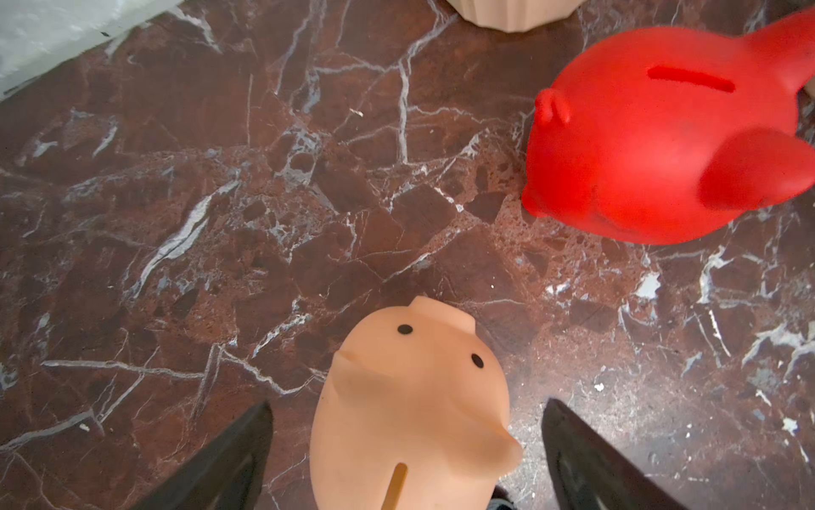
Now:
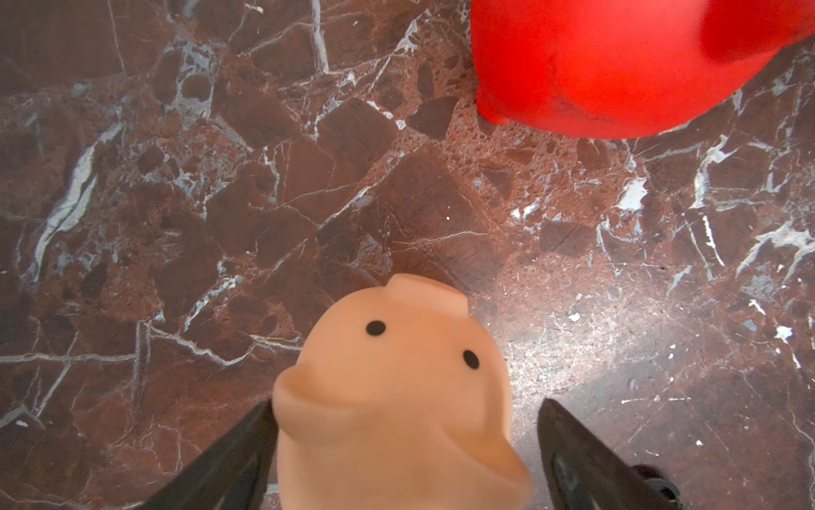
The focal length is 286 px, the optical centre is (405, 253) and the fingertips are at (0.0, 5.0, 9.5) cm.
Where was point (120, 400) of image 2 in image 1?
[180, 416]
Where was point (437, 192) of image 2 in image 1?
[484, 264]
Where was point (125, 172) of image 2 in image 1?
[232, 218]
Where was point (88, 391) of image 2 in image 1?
[153, 403]
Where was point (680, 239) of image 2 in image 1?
[690, 327]
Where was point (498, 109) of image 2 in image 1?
[539, 206]
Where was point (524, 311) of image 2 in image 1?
[554, 376]
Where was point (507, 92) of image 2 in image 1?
[549, 197]
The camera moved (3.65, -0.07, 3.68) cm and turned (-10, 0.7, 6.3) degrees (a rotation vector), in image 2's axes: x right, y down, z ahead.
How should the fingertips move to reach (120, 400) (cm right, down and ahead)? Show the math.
Match in image 1: (180, 416)
Lens distortion: small
Without the rotation = (180, 416) rotated by (10, -0.7, -6.3) degrees = (209, 378)
Shift in x = 209 - 120 = 89 px
Pixels from centre = 209 - 405 = -196 px
Depth = (focal length * move right - pixels from centre * move ahead) / shift = (286 * 3.65 - (-196) * 3.68) / 89 = (1043.9 - (-721.28)) / 89 = 1765.18 / 89 = 19.8 cm
Right of the camera ~ -19.8 cm
Down from the camera ~ 9.6 cm
Offset = (right, down, depth) - fingertips = (-19.8, 9.6, 19.8) - (0.0, 5.0, 9.5) = (-19.8, 4.6, 10.3) cm
Is that point where the fingertips would close? no
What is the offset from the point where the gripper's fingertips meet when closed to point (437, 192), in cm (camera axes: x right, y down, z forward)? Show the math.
Match in image 1: (484, 264)
Lens distortion: small
Without the rotation = (484, 264) rotated by (10, -0.7, -6.3) degrees = (479, 205)
Shift in x = 479 - 437 = 42 px
Pixels from centre = 479 - 405 = 74 px
Depth = (focal length * move right - pixels from centre * move ahead) / shift = (286 * 3.65 - 74 * 3.68) / 42 = (1043.9 - 272.32) / 42 = 771.58 / 42 = 18.4 cm
Right of the camera ~ 2.0 cm
Down from the camera ~ -3.7 cm
Offset = (right, down, depth) - fingertips = (2.0, -3.7, 18.4) - (0.0, 5.0, 9.5) = (2.0, -8.7, 8.9) cm
Is that point where the fingertips would close? no
